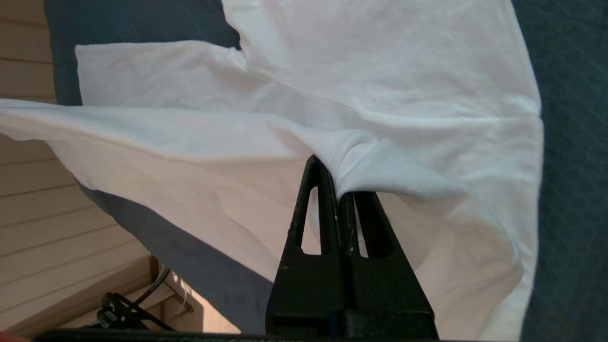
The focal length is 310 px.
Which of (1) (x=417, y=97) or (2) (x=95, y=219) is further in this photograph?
(2) (x=95, y=219)

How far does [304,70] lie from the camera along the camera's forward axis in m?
0.240

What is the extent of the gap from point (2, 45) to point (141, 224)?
1.011 m

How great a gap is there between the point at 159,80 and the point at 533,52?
357mm

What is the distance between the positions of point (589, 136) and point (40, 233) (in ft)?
5.487

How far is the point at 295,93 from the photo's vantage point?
24.1cm

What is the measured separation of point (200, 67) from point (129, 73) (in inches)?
6.19

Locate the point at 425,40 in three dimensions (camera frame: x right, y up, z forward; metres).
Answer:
(0.074, 0.080, 0.186)

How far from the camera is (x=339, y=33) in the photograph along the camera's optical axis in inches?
8.74

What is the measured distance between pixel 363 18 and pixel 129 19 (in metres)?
0.350

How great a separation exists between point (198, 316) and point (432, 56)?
173.6cm

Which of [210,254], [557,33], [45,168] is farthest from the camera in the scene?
[45,168]

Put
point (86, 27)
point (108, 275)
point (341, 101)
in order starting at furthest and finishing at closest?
point (108, 275), point (86, 27), point (341, 101)

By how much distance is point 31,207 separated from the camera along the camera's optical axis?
3.944ft

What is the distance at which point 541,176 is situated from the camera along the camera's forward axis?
0.565ft

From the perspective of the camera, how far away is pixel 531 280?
182mm

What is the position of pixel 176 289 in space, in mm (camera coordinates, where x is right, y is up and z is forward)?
(-693, -648, 1665)

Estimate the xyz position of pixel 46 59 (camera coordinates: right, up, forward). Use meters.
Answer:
(-0.912, 0.396, 1.085)

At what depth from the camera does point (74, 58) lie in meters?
0.529

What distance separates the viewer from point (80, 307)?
1.492m

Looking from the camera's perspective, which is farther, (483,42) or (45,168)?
(45,168)

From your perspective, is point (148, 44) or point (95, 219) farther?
point (95, 219)

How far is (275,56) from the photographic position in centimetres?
25.5
